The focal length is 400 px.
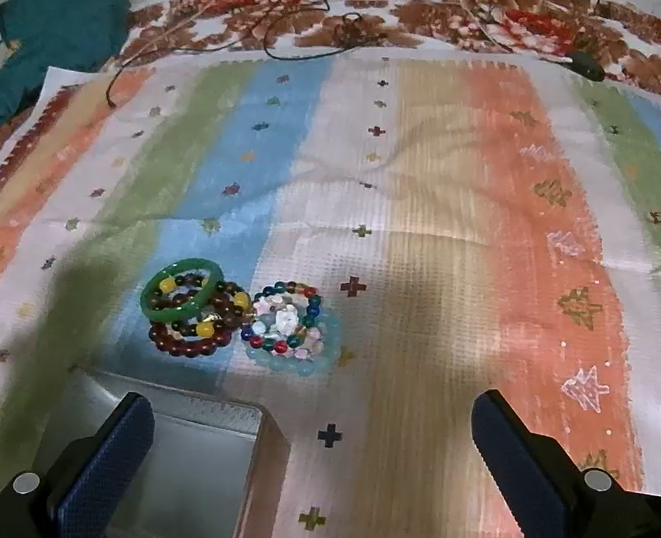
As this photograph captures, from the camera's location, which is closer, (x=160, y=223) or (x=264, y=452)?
(x=264, y=452)

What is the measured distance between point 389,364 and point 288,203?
184 millimetres

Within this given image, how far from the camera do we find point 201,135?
0.481 metres

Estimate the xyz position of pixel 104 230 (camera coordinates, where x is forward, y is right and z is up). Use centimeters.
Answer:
(38.9, -24.5, 4.4)

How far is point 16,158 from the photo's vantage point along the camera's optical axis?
0.549 meters

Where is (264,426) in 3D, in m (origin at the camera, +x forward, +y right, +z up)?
(0.191, -0.033, -0.079)

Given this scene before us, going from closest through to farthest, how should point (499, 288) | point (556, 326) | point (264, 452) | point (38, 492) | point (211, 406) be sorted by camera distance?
point (38, 492), point (264, 452), point (211, 406), point (556, 326), point (499, 288)

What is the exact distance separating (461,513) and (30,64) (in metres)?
1.072

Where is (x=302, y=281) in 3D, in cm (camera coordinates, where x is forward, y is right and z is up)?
(32.4, -2.3, -1.0)

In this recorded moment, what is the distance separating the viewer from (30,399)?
0.266 m

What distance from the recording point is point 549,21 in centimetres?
59.9

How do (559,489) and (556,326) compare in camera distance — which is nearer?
(559,489)

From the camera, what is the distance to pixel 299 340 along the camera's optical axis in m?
0.283

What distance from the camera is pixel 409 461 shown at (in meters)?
0.230

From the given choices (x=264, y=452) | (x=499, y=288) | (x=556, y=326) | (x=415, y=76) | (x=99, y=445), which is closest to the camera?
(x=99, y=445)

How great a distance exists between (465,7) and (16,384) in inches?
36.04

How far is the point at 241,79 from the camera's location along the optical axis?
0.568m

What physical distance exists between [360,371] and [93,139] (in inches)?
21.11

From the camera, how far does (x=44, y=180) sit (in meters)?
0.479

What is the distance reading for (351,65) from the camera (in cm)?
56.3

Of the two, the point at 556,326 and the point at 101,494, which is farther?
the point at 556,326

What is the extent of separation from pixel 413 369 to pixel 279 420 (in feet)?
0.322

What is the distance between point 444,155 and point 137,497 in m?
0.419
